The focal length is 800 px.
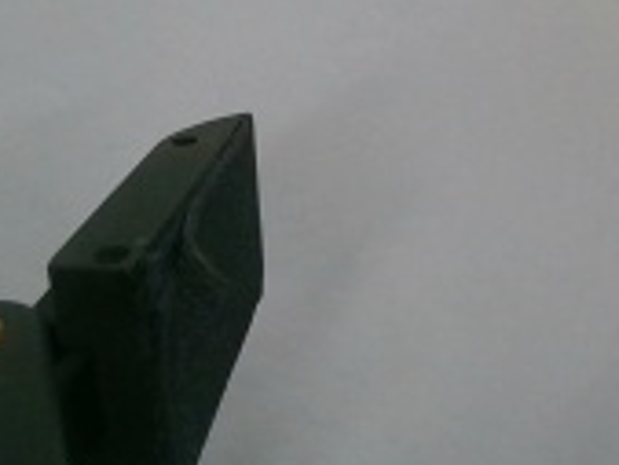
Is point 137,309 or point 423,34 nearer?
point 137,309

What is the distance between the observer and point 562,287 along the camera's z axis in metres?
0.185

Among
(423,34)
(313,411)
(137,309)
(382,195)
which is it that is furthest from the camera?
(423,34)

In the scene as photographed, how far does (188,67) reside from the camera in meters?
0.180

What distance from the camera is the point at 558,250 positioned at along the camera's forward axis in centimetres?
18.9

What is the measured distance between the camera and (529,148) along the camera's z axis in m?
0.198

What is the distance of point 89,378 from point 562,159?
15.4 cm

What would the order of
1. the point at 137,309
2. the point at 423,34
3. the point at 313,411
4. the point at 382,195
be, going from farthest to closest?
1. the point at 423,34
2. the point at 382,195
3. the point at 313,411
4. the point at 137,309

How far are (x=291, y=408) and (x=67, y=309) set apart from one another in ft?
0.298

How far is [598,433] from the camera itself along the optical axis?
0.569 feet

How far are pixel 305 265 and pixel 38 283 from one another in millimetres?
51

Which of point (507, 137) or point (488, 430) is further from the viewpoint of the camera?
point (507, 137)

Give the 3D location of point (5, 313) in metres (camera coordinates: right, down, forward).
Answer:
(-0.027, 0.007, 0.077)

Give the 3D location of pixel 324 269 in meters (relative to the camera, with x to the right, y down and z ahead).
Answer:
(0.004, 0.007, 0.171)

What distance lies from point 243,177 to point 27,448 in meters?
0.048

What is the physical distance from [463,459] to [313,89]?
8.8 centimetres

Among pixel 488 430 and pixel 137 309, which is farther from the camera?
pixel 488 430

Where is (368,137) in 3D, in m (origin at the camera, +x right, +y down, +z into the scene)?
(0.014, -0.022, 0.186)

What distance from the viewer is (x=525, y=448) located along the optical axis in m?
0.168

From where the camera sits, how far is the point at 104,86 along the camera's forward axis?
0.568 feet

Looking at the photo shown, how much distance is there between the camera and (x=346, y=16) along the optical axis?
0.197 meters

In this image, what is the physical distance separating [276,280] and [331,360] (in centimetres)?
2.0

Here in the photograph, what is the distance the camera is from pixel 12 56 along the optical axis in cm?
17.0
